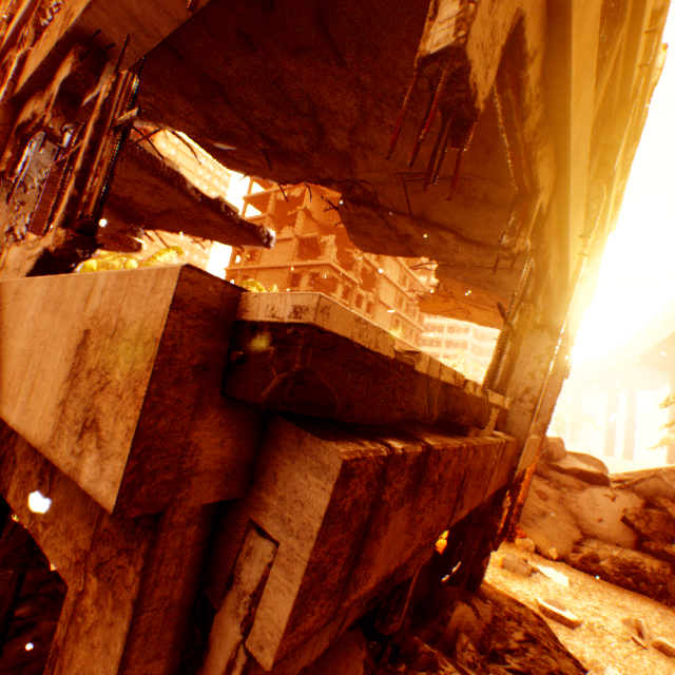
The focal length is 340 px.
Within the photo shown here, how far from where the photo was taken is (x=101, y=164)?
85.1 inches

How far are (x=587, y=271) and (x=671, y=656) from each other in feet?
26.2

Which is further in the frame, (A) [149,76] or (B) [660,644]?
(B) [660,644]

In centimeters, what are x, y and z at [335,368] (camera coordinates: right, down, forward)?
(0, 9, 103)

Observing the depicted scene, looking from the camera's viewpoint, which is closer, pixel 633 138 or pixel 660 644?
pixel 660 644

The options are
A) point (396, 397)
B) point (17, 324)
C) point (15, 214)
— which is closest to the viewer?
point (396, 397)

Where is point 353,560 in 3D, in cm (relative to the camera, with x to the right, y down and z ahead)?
(6, 85, 129)

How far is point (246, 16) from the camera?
2.78m

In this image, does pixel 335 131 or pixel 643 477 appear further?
pixel 643 477

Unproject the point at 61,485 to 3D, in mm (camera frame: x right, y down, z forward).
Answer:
(-1065, 572, 1303)

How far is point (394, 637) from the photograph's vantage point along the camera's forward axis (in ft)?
9.37

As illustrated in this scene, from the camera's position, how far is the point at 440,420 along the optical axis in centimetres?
237

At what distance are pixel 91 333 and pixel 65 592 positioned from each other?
10.4 feet

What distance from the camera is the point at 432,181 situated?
4.42ft

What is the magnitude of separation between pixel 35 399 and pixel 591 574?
35.1 ft

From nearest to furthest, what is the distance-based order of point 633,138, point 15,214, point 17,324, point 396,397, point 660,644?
point 396,397
point 17,324
point 15,214
point 660,644
point 633,138

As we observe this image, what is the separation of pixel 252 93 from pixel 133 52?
1074 millimetres

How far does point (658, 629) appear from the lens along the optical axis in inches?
239

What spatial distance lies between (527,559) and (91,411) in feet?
31.7

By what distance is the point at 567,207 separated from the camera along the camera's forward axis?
3.21 metres

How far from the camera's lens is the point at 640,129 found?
931 cm

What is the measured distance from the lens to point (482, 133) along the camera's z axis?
308 cm

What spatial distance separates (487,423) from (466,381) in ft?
3.69
